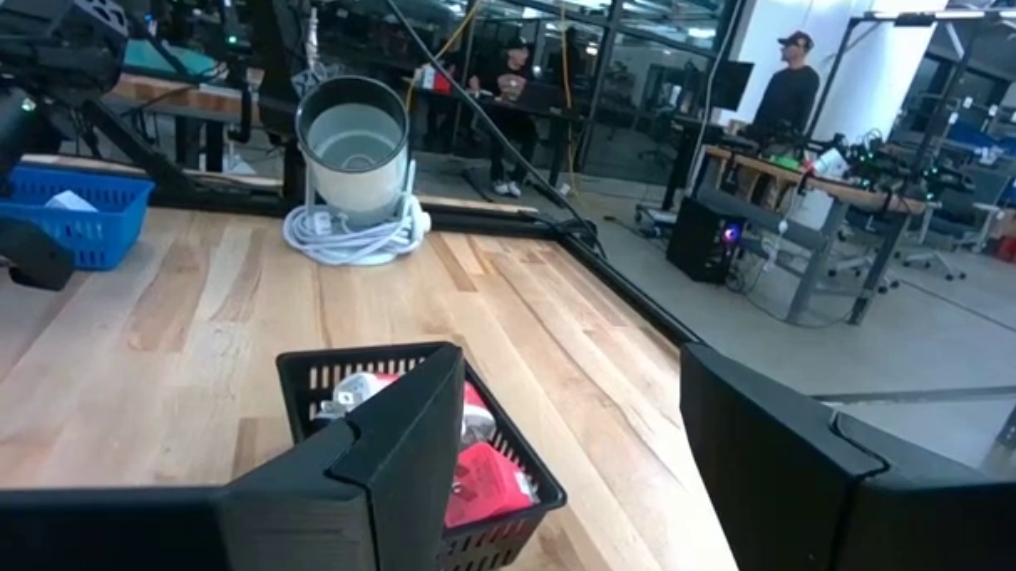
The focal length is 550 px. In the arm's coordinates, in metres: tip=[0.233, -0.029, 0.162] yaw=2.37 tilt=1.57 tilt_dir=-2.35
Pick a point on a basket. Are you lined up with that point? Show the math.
Basket: pixel (484, 545)
Where the gripper would land if it went straight down: below the picture
Gap right in the picture ≈ -0.008 m
Gap up in the picture ≈ 0.100 m
Picture right, in the arm's axes = (cos(yaw), sin(yaw)) = (cos(2.37), sin(2.37)) = (-0.717, 0.697)
Picture up, in the arm's axes = (-sin(yaw), cos(yaw)) = (-0.697, -0.717)
Move = gap right · picture right + gap up · picture up = -0.008 · (-0.717, 0.697) + 0.100 · (-0.697, -0.717) = (-0.064, -0.077) m
New position = tip + move = (0.233, -0.029) + (-0.064, -0.077) = (0.169, -0.106) m
Length of the move = √((-0.064)² + (-0.077)²) = 0.100 m
Lined up (within 0.02 m)? 0.100 ≥ 0.02, so no
